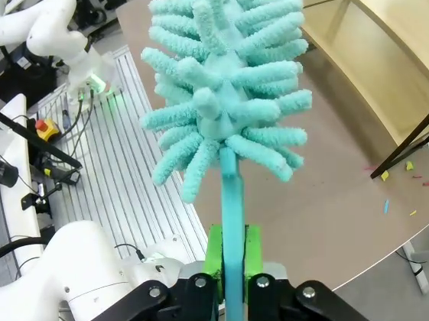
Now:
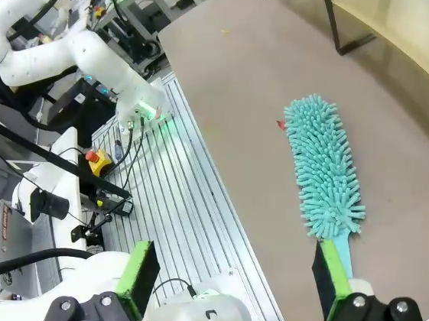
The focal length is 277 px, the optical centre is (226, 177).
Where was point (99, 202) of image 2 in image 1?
[47, 171]
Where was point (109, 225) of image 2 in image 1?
[58, 194]
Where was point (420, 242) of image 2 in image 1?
[338, 220]
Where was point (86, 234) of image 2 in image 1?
[36, 202]
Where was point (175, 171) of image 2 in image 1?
[122, 144]
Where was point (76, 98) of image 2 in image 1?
[18, 61]
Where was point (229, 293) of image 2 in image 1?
[172, 256]
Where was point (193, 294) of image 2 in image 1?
[141, 258]
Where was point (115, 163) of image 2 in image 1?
[62, 133]
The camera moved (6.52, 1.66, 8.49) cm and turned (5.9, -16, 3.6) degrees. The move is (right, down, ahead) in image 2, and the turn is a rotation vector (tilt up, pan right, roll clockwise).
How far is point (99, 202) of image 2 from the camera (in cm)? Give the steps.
Match in image 1: (47, 171)
Lens distortion: too large to triangulate
Depth ~ 90.8 cm
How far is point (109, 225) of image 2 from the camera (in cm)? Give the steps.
Match in image 1: (58, 194)
Lens distortion: too large to triangulate
Depth ~ 89.2 cm
